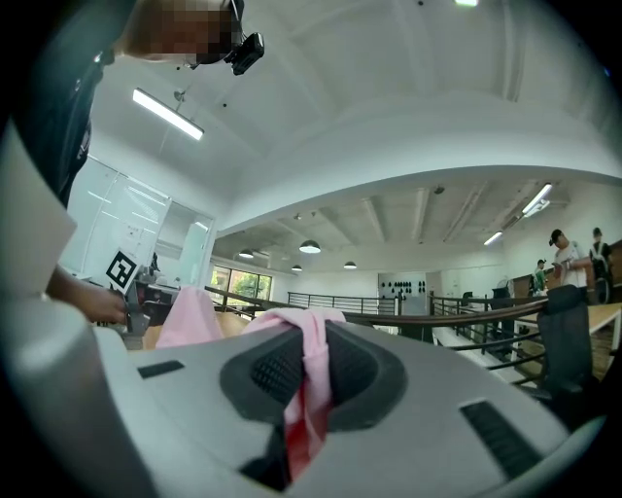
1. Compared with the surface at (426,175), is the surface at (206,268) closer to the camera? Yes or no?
no
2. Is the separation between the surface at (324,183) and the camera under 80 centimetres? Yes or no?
no
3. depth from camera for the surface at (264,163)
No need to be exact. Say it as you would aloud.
two hundred eighty-three centimetres
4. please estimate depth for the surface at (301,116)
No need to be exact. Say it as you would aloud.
two hundred seven centimetres
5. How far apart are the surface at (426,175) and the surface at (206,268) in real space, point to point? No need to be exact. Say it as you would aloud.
three hundred seventy-nine centimetres
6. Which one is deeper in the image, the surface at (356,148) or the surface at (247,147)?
the surface at (247,147)
